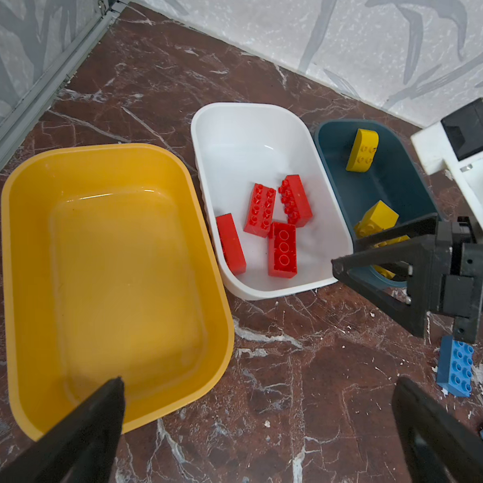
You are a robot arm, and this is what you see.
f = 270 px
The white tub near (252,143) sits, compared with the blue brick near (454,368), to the left in the photo.
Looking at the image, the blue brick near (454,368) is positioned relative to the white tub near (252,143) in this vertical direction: down.
